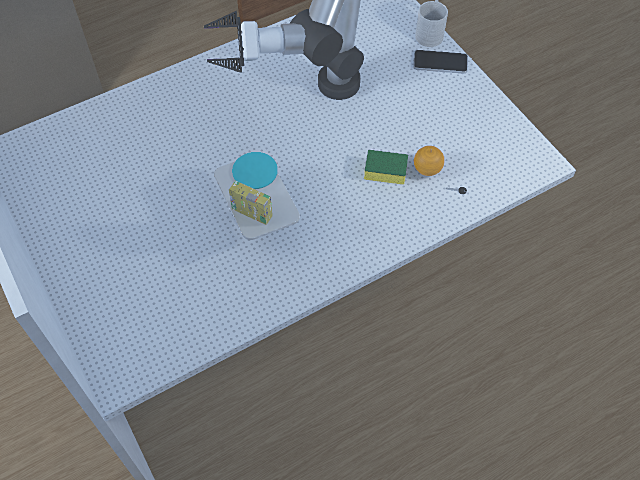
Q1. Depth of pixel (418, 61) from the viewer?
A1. 2.10m.

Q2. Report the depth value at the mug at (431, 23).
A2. 2.07m.

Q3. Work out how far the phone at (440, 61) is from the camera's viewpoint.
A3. 2.10m.

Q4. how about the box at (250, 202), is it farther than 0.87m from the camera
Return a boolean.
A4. True

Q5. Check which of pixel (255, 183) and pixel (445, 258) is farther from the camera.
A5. Pixel (445, 258).

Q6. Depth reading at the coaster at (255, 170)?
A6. 1.80m.

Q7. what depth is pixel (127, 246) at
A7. 1.81m.

